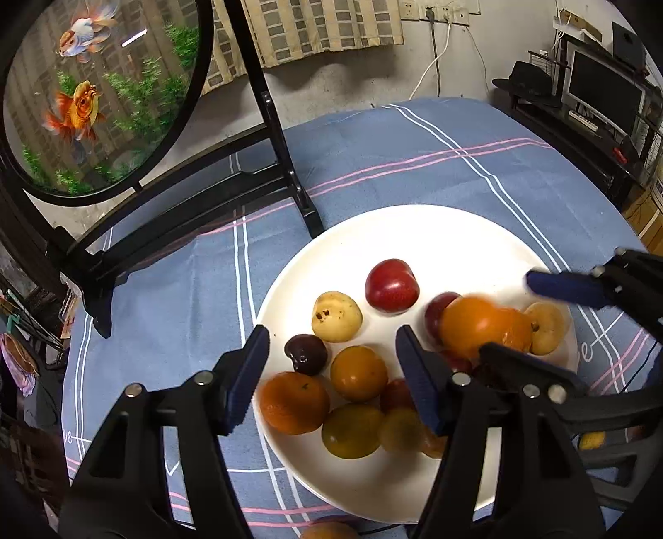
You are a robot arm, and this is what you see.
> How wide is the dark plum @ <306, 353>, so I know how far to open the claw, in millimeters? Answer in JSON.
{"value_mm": 27}
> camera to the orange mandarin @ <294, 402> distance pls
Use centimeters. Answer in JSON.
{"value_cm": 13.4}
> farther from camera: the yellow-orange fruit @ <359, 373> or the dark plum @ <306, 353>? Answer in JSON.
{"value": "dark plum"}
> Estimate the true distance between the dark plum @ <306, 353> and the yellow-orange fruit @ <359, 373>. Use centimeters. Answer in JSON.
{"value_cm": 4.3}
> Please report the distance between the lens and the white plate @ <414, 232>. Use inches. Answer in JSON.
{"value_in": 8.8}
